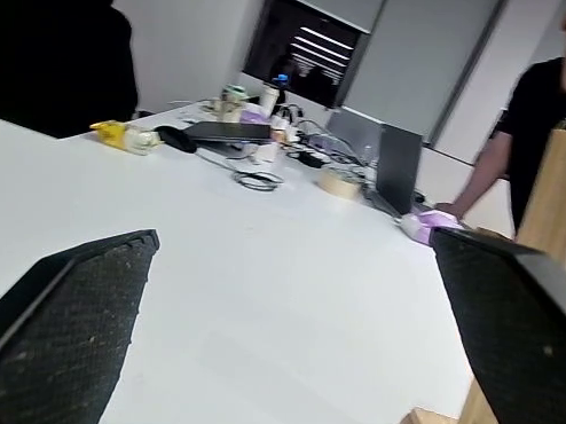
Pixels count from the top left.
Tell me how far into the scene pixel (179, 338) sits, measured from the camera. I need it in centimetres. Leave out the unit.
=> 26.3
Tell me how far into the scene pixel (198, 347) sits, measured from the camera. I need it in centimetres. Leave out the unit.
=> 26.2
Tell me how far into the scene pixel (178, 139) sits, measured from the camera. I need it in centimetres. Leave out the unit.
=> 74.7
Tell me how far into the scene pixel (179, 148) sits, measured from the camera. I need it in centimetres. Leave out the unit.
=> 74.5
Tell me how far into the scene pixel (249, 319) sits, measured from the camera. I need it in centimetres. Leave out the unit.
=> 31.5
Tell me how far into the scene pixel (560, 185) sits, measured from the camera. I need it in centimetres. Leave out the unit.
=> 15.3
